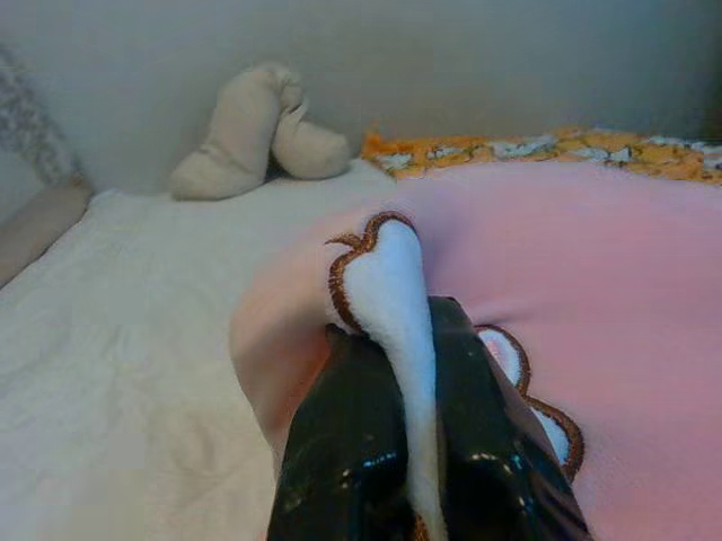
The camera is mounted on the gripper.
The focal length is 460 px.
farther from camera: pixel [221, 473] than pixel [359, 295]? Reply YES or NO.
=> YES
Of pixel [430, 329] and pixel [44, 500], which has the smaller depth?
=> Going with pixel [430, 329].
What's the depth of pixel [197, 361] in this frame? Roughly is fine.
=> It's roughly 21 inches from the lens.
